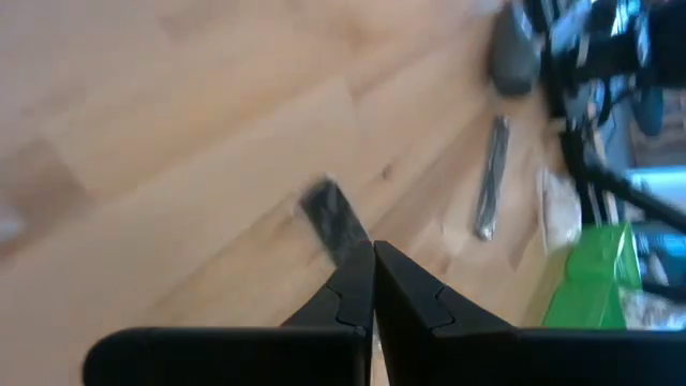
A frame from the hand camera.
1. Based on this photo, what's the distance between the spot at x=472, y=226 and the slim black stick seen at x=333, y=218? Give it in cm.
16.0 centimeters
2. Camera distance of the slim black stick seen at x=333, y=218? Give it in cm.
21.1 centimeters
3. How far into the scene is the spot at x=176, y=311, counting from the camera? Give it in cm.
15.1 centimeters
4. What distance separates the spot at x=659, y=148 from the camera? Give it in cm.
375.2 centimeters
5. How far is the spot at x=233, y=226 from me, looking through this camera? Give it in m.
0.170 meters
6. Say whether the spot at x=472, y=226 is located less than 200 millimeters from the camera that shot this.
no
